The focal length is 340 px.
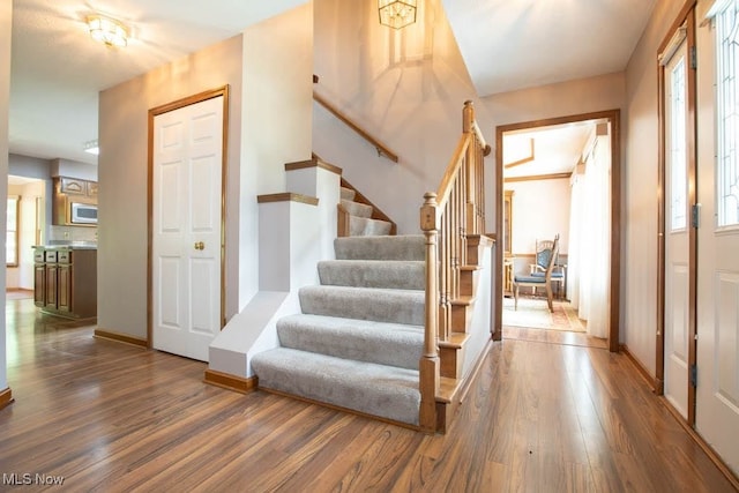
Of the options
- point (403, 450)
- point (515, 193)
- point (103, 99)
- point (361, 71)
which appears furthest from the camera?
point (515, 193)

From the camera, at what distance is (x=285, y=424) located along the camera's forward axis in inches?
68.0

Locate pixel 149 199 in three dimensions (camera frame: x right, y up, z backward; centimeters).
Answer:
(-191, 41, -298)

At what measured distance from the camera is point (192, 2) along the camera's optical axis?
2184 millimetres

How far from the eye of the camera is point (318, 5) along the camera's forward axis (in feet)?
14.9

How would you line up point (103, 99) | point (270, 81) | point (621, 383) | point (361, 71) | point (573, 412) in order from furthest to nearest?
point (361, 71) > point (103, 99) > point (270, 81) > point (621, 383) > point (573, 412)

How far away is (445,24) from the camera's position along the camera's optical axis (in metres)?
3.57

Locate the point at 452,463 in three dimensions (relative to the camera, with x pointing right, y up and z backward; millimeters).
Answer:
(340, -893, -1410)

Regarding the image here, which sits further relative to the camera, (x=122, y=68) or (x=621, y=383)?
(x=122, y=68)

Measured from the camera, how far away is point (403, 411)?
1.70 metres

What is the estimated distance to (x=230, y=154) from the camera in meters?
2.50

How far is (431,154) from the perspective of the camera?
3.64 m

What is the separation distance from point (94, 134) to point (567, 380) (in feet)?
20.5

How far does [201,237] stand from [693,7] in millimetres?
3231

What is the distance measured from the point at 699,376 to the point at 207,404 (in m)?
2.49

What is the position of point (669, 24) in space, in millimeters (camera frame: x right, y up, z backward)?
(1722, 1274, -1971)

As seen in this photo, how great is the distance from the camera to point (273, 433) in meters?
1.64

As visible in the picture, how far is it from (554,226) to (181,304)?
6.52 meters

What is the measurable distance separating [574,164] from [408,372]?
19.0 ft

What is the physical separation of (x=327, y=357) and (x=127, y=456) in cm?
104

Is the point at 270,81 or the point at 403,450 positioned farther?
the point at 270,81

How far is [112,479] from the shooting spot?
1292mm

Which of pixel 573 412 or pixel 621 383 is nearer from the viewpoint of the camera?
pixel 573 412
